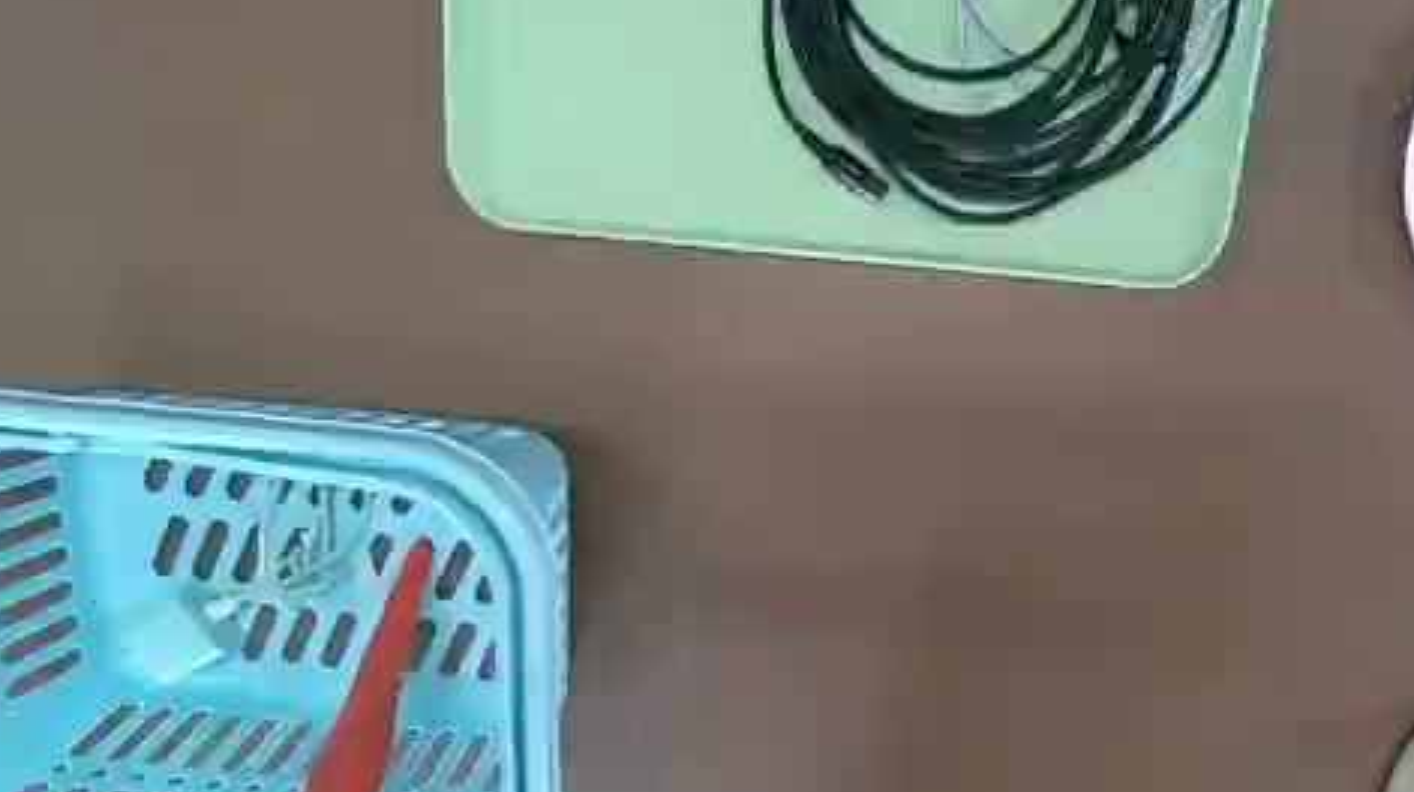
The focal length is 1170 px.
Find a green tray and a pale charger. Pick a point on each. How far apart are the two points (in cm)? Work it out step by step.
Green tray: pixel (580, 46), depth ≈ 54.2 cm
Pale charger: pixel (208, 634), depth ≈ 61.4 cm
Gap across the image ≈ 35.4 cm
Depth gap = 61.4 − 54.2 = 7.2 cm
Total distance = √(gap across the image² + depth gap²) = √(35.4² + 7.2²) = 36.1 cm
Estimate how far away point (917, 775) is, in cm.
66.7
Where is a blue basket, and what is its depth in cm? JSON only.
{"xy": [520, 706], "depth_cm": 45.5}
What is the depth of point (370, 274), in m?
0.57
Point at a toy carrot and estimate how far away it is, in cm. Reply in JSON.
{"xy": [361, 706], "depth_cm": 55.8}
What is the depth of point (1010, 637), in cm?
63.9
